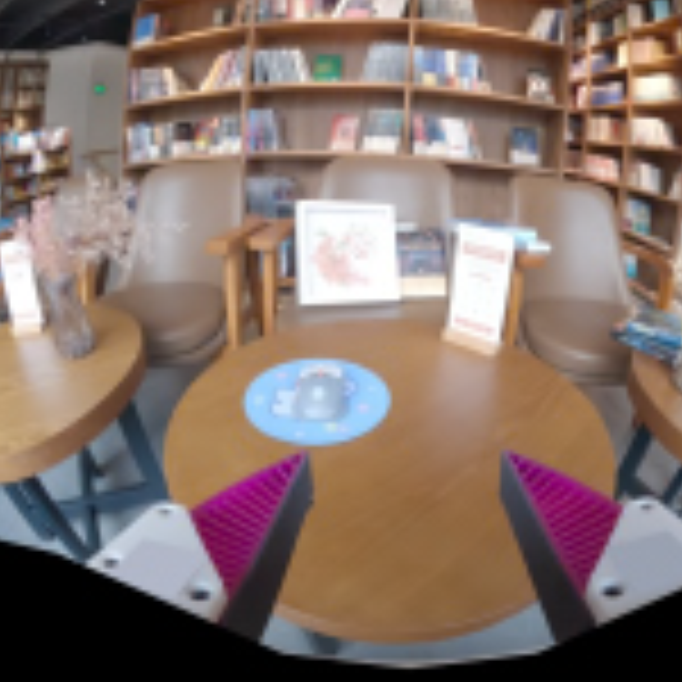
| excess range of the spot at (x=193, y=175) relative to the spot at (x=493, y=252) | 65.1 cm |
